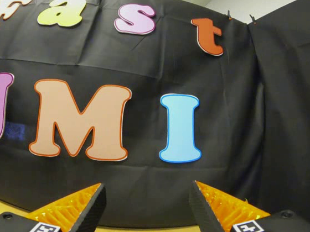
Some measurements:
Which of these two is further from the camera: the point at [64, 223], the point at [67, 43]?
=> The point at [67, 43]
Give me the range from the camera to the point at [101, 145]. Measure in centimetres.
=> Roughly 59 cm
Can you tell me which is farther away, the point at [252, 24] or the point at [190, 117]?
=> The point at [252, 24]
